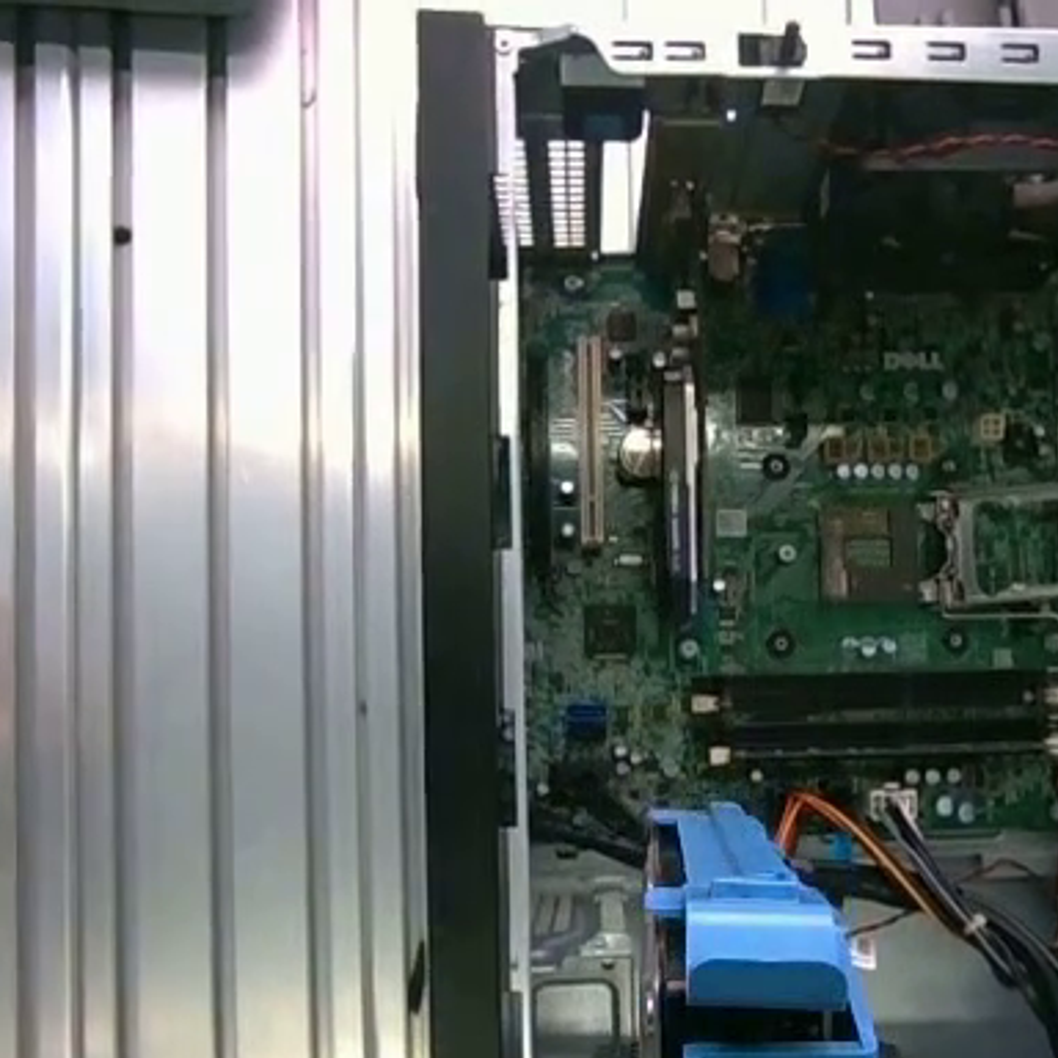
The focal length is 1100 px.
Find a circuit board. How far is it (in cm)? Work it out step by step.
Pixel: (844, 414)
Endpoints: (797, 323), (797, 783)
Size in the image = 783 - 323 = 460 px
Actual size: about 19.6 cm
Distance = focal length * actual size / size in the image = 1100 * 19.6 / 460 = 46.9 cm
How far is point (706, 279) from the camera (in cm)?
45.9
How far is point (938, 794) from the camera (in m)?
0.46
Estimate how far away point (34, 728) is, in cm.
45.6
